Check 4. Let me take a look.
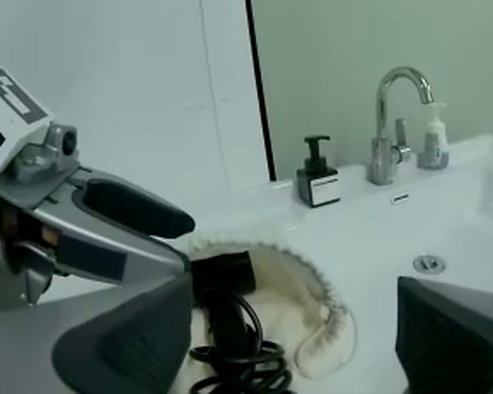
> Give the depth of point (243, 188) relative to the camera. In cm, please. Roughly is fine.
59 cm
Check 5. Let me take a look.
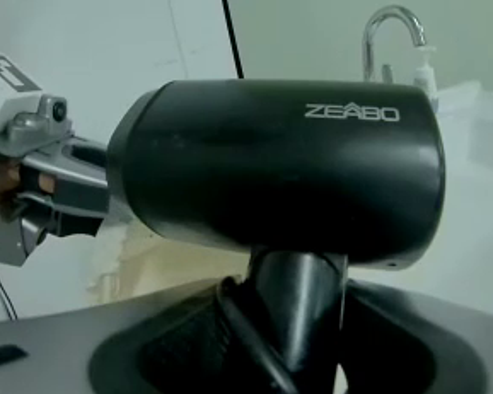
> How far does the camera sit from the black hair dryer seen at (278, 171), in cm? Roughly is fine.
9 cm
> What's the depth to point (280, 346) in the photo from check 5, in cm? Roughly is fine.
9 cm
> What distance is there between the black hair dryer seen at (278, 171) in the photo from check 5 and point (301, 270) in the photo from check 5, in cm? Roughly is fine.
4 cm
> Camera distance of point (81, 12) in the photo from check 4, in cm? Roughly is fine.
45 cm
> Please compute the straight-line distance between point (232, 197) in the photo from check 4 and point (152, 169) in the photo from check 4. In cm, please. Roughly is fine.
19 cm
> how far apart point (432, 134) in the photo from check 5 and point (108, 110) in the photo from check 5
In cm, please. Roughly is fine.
54 cm
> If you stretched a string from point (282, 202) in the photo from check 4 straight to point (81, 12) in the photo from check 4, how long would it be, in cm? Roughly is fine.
63 cm
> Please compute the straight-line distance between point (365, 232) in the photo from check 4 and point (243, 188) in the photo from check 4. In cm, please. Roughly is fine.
29 cm
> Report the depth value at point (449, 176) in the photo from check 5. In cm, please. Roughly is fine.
51 cm
